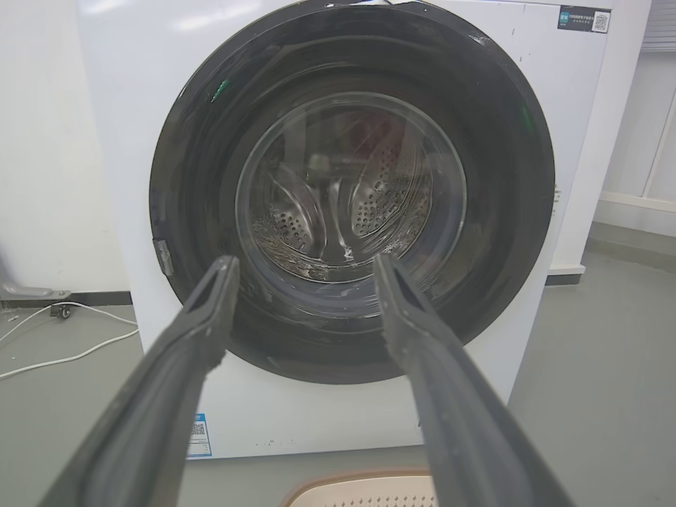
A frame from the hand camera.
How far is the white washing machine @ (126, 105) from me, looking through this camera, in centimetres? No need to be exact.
Looks like 36 cm.
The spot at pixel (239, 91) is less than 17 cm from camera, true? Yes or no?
no
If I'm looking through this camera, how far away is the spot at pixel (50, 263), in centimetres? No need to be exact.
I'd estimate 103 cm.
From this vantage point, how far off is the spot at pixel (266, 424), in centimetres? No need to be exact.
I'd estimate 60 cm.
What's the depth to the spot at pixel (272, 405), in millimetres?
Close to 583 mm.
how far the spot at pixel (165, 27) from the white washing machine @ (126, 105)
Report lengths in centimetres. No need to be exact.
Roughly 9 cm in a straight line.
